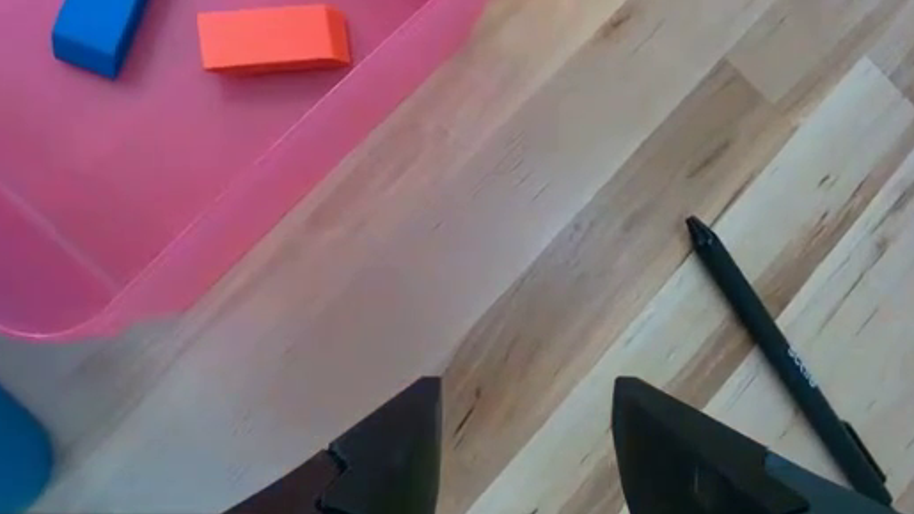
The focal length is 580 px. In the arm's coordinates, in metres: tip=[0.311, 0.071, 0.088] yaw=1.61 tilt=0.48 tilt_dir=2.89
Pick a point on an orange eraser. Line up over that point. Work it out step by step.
Orange eraser: pixel (286, 38)
Spot straight below the gripper: (472, 389)
Error right in the image ≈ -0.067 m
Error up in the image ≈ 0.121 m
Image right, in the arm's axes = (cos(yaw), sin(yaw)) = (cos(1.61), sin(1.61)) = (-0.039, 0.999)
Image up, in the arm's axes = (-sin(yaw), cos(yaw)) = (-0.999, -0.039)
Move = error right · image right + error up · image up = -0.067 · (-0.039, 0.999) + 0.121 · (-0.999, -0.039) = (-0.118, -0.072) m
Target = tip + move = (0.311, 0.071) + (-0.118, -0.072) = (0.193, -0.001) m
Distance to move = √((-0.118)² + (-0.072)²) = 0.138 m
Already lined up (within 0.02 m)? 0.138 ≥ 0.02, so no
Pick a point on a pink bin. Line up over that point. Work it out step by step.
Pink bin: pixel (103, 186)
Spot straight below the gripper: (472, 389)
Error right in the image ≈ -0.127 m
Error up in the image ≈ 0.069 m
Image right, in the arm's axes = (cos(yaw), sin(yaw)) = (cos(1.61), sin(1.61)) = (-0.039, 0.999)
Image up, in the arm's axes = (-sin(yaw), cos(yaw)) = (-0.999, -0.039)
Move = error right · image right + error up · image up = -0.127 · (-0.039, 0.999) + 0.069 · (-0.999, -0.039) = (-0.064, -0.130) m
Target = tip + move = (0.311, 0.071) + (-0.064, -0.130) = (0.247, -0.059) m
Distance to move = √((-0.064)² + (-0.130)²) = 0.145 m
Already lined up (within 0.02 m)? 0.145 ≥ 0.02, so no
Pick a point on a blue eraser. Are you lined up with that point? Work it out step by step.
Blue eraser: pixel (77, 34)
Spot straight below the gripper: (472, 389)
Error right in the image ≈ -0.134 m
Error up in the image ≈ 0.116 m
Image right, in the arm's axes = (cos(yaw), sin(yaw)) = (cos(1.61), sin(1.61)) = (-0.039, 0.999)
Image up, in the arm's axes = (-sin(yaw), cos(yaw)) = (-0.999, -0.039)
Move = error right · image right + error up · image up = -0.134 · (-0.039, 0.999) + 0.116 · (-0.999, -0.039) = (-0.111, -0.138) m
Target = tip + move = (0.311, 0.071) + (-0.111, -0.138) = (0.200, -0.067) m
Distance to move = √((-0.111)² + (-0.138)²) = 0.177 m
Lined up (within 0.02 m)? 0.177 ≥ 0.02, so no
